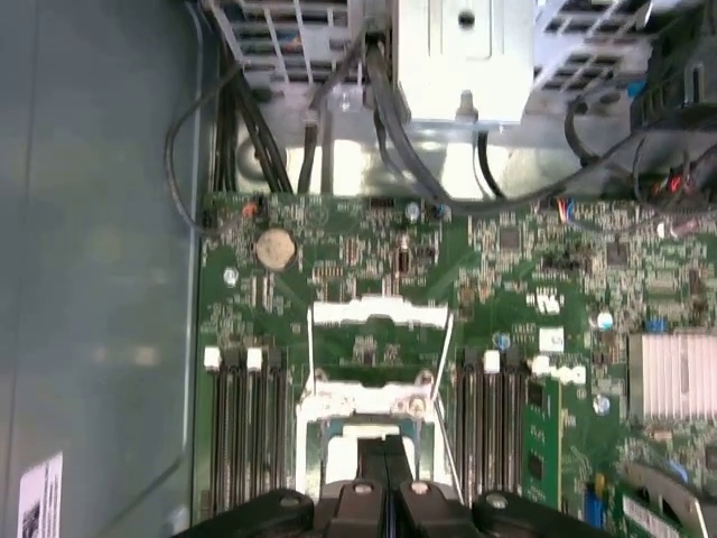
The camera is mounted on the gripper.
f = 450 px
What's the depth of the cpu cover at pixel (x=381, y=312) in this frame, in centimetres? 23.0 centimetres.
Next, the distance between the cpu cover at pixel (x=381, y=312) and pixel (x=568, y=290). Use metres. 0.100 metres.
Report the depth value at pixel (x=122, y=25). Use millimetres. 155 millimetres.
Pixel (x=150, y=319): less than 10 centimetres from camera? No.
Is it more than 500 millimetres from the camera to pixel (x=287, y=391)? No.
